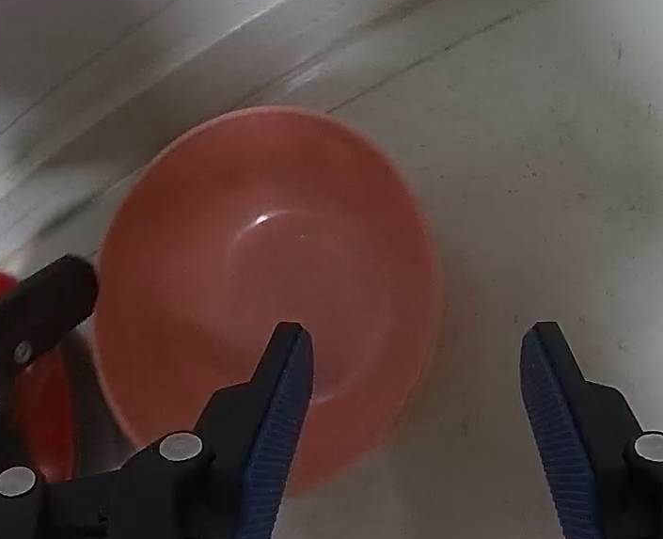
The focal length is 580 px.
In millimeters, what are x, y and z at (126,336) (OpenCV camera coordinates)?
(-74, 26, 200)

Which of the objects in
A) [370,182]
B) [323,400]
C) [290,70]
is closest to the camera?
[370,182]

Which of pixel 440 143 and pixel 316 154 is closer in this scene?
pixel 316 154

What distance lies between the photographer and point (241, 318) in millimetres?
214

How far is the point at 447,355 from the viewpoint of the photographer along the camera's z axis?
0.647 feet

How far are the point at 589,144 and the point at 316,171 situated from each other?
9.9cm

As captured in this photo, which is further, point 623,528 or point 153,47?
point 153,47

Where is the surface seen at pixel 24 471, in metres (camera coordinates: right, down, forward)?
(-0.051, 0.035, 0.082)

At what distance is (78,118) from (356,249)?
0.135 m

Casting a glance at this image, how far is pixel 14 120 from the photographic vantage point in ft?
0.729

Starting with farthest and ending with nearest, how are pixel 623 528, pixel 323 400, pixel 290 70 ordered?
1. pixel 290 70
2. pixel 323 400
3. pixel 623 528

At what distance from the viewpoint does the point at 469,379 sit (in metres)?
0.192

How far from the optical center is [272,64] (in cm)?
23.3

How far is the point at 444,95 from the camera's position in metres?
0.216

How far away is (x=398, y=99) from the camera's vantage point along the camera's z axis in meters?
0.223

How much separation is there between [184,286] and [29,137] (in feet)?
0.343

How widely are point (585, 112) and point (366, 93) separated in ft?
0.290

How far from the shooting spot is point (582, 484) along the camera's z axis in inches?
3.03

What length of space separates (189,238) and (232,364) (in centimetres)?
4.9

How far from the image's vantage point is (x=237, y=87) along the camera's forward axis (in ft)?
0.782

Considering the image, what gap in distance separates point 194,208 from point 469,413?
119 mm

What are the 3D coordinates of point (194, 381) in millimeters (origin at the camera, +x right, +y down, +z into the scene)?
(-51, 42, 209)
